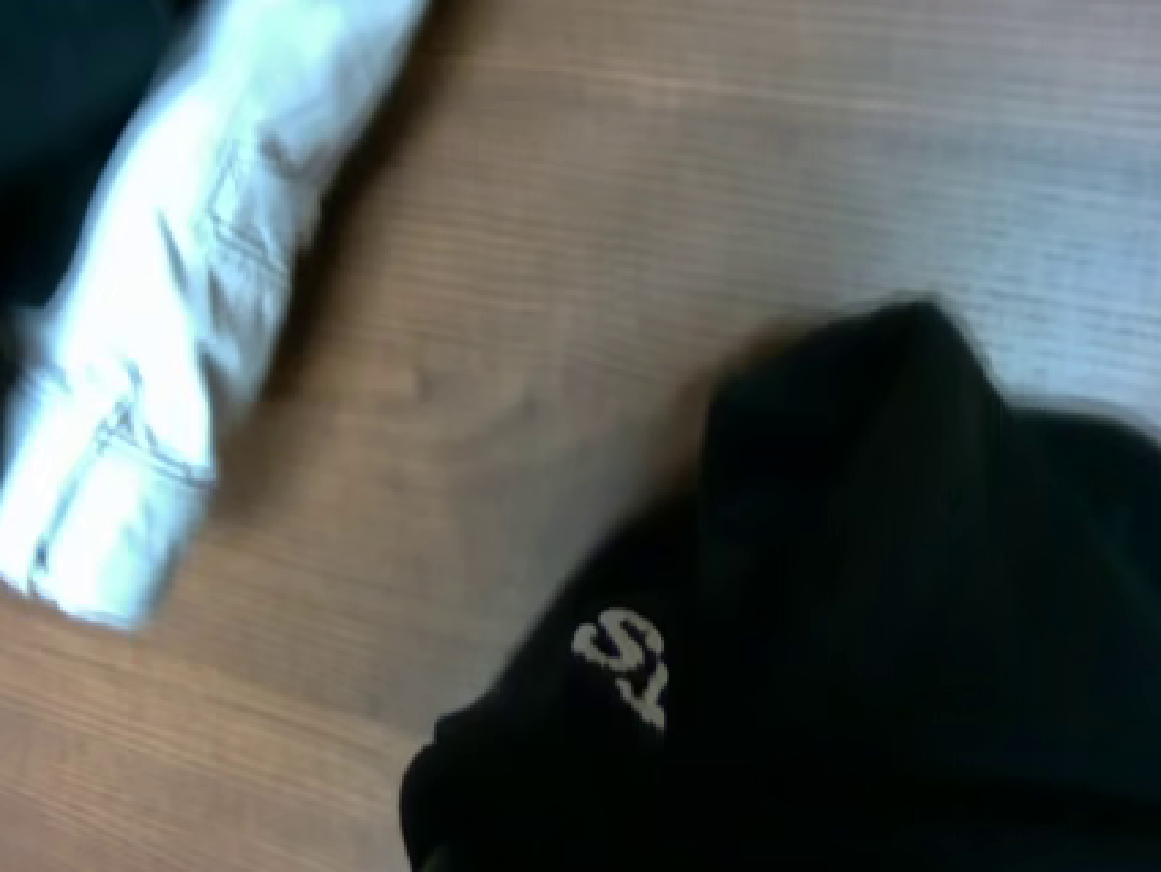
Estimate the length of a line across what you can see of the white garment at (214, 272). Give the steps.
Real span ~ 4.7 cm
Edge pixels: (88, 215), (285, 304)
Span in the image = sqrt((285 - 88)**2 + (304 - 215)**2) = 216 px
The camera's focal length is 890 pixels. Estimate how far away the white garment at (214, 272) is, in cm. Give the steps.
Distance = focal length * real span / span in the image = 890 * 4.7 / 216 = 19.4 cm
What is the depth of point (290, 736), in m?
0.310
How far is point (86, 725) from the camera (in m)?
0.334
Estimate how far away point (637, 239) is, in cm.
25.8
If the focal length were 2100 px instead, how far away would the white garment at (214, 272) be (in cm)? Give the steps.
Distance = focal length * real span / span in the image = 2100 * 4.7 / 216 = 45.7 cm
